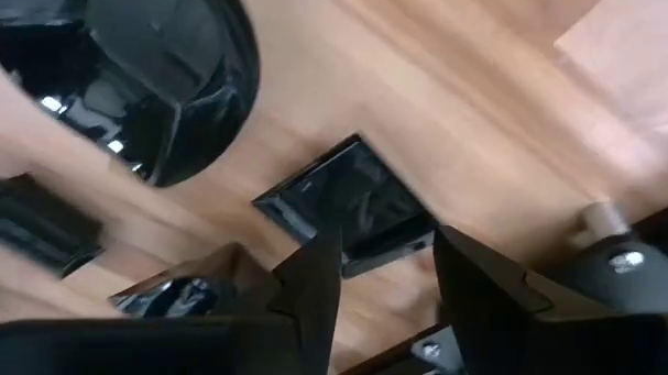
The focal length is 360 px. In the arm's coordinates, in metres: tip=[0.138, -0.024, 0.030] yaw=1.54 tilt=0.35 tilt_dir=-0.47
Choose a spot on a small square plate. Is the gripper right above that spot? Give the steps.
Small square plate: at (347, 203)
Spot straight below the gripper: (401, 151)
Offset right in the image ≈ -0.020 m
Offset up in the image ≈ -0.020 m
Image right, in the arm's axes = (cos(yaw), sin(yaw)) = (cos(1.54), sin(1.54)) = (0.031, 1.000)
Image up, in the arm's axes = (-sin(yaw), cos(yaw)) = (-1.000, 0.031)
Move = offset right * image right + offset up * image up = -0.020 * (0.031, 1.000) + (-0.020) * (-1.000, 0.031) = (0.019, -0.021) m
Goal = tip + move = (0.138, -0.024) + (0.019, -0.021) = (0.157, -0.045) m
Length of the move = sqrt(0.019^2 + (-0.021)^2) = 0.028 m
Lined up (within 0.02 m)? 0.028 >= 0.02, so no
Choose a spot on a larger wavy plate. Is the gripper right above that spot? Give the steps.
Larger wavy plate: at (165, 78)
Spot straight below the gripper: (401, 151)
Offset right in the image ≈ -0.072 m
Offset up in the image ≈ 0.039 m
Image right, in the arm's axes = (cos(yaw), sin(yaw)) = (cos(1.54), sin(1.54)) = (0.031, 1.000)
Image up, in the arm's axes = (-sin(yaw), cos(yaw)) = (-1.000, 0.031)
Move = offset right * image right + offset up * image up = -0.072 * (0.031, 1.000) + 0.039 * (-1.000, 0.031) = (-0.041, -0.071) m
Goal = tip + move = (0.138, -0.024) + (-0.041, -0.071) = (0.097, -0.095) m
Length of the move = sqrt((-0.041)^2 + (-0.071)^2) = 0.082 m
Lined up (within 0.02 m)? 0.082 >= 0.02, so no
